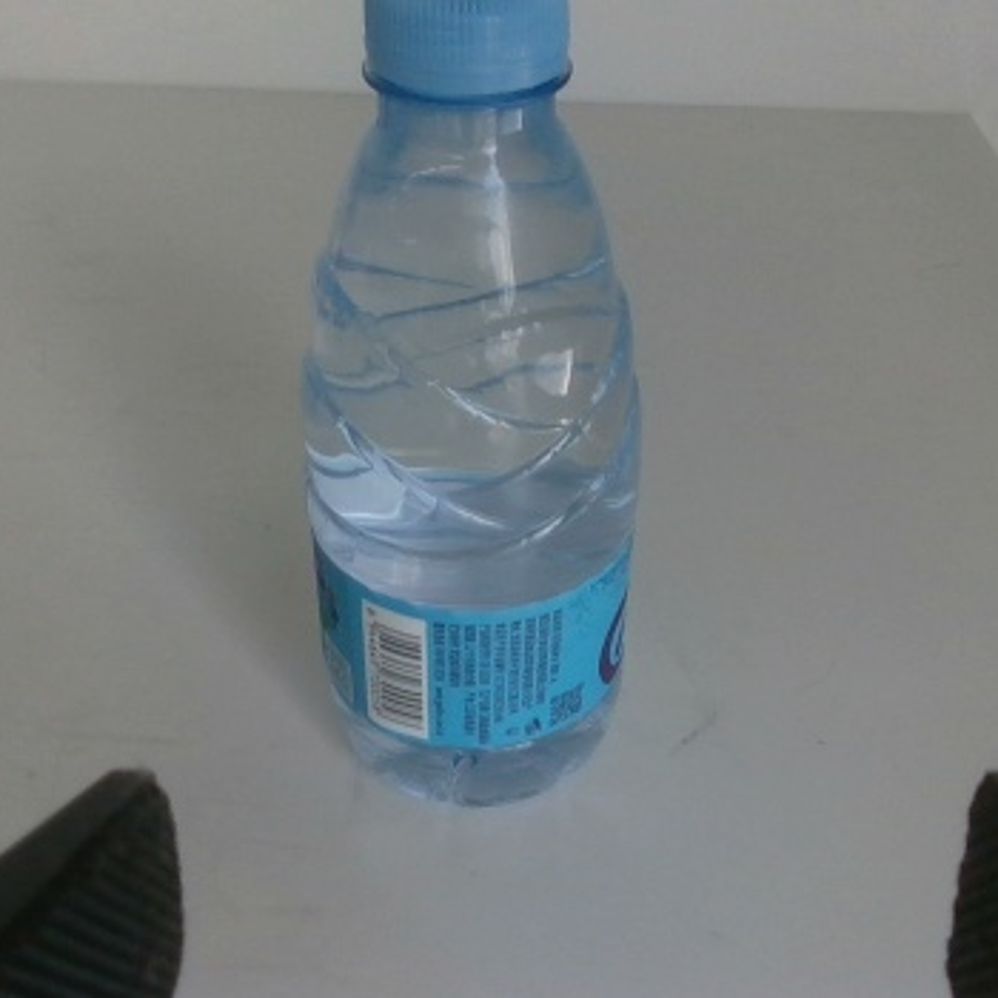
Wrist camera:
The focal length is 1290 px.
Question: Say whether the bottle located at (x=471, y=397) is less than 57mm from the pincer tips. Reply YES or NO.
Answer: NO

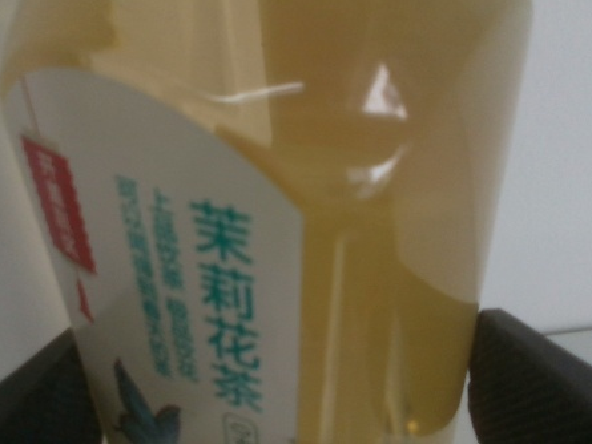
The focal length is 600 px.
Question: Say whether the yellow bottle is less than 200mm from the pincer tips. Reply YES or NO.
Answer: YES

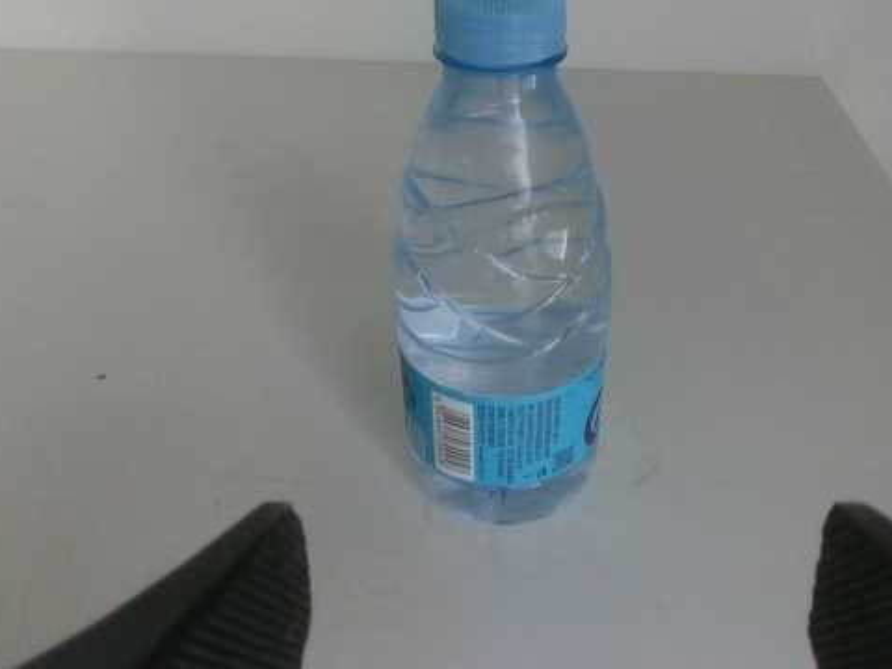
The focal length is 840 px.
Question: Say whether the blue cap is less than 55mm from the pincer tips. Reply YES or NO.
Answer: NO

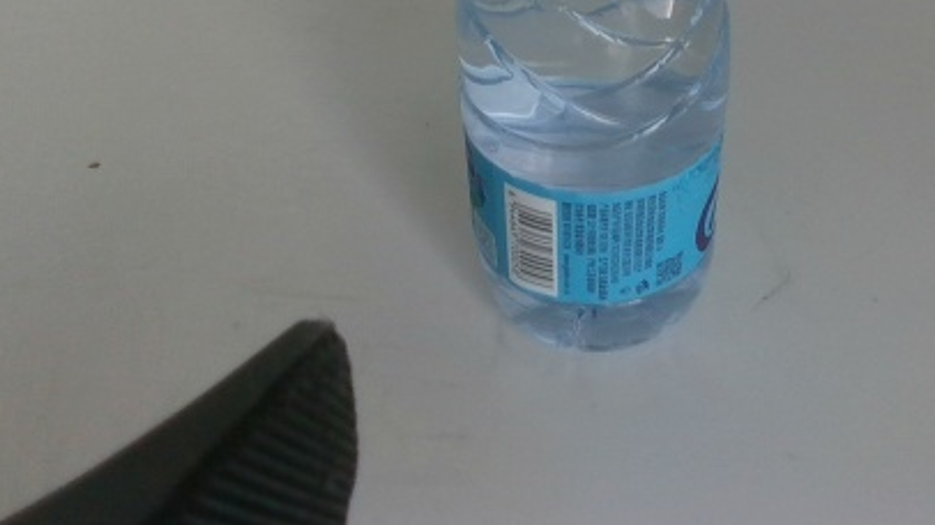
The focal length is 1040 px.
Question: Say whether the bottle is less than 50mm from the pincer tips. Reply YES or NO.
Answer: NO

